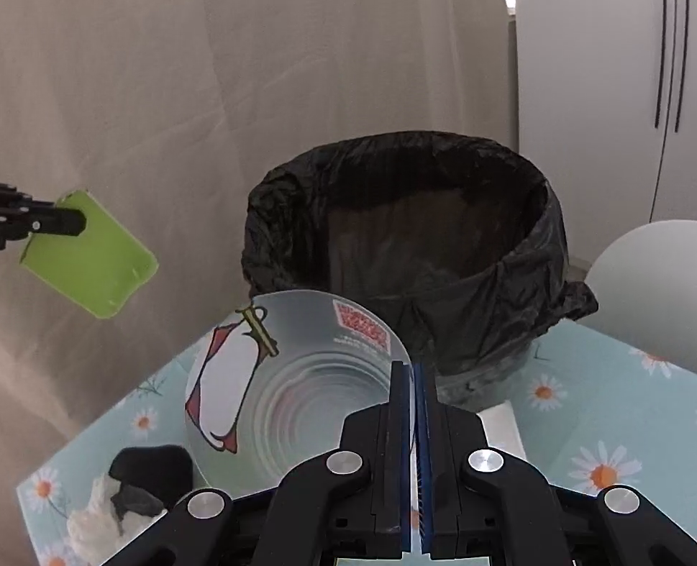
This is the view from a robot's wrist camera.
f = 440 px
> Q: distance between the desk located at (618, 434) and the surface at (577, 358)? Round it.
4in
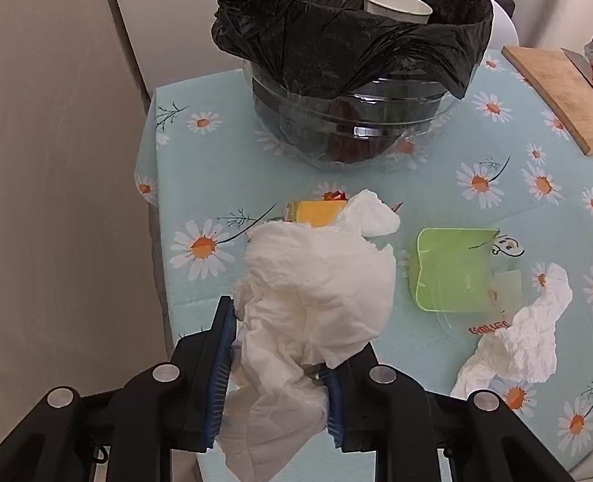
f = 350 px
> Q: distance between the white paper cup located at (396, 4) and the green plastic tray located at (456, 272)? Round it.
11in
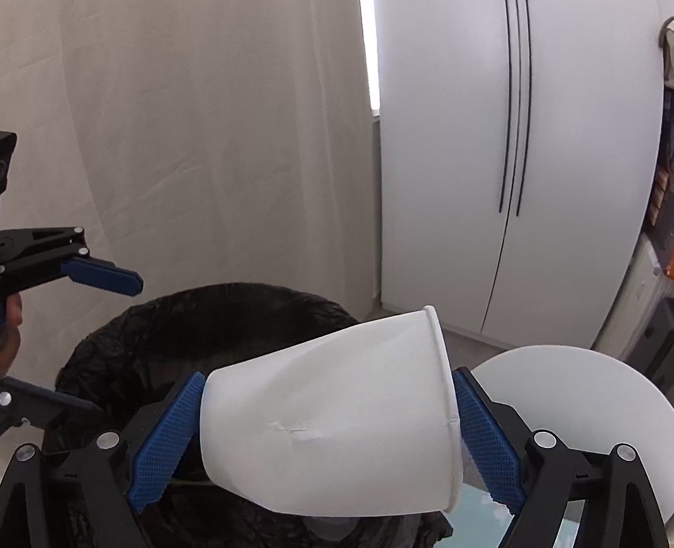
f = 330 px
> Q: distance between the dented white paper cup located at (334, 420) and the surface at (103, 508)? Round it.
3in
